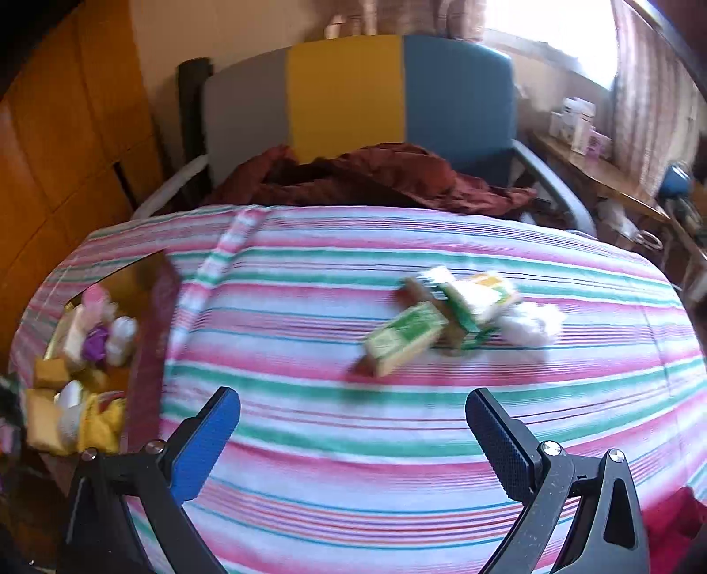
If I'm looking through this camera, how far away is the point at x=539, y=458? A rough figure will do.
6 cm
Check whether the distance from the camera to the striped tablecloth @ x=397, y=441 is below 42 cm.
Yes
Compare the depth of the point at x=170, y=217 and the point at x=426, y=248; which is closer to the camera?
The point at x=426, y=248
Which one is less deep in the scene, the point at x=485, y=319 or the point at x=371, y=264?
The point at x=485, y=319
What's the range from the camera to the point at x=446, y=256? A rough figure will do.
33 cm
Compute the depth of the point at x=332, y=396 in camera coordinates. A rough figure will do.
22 cm
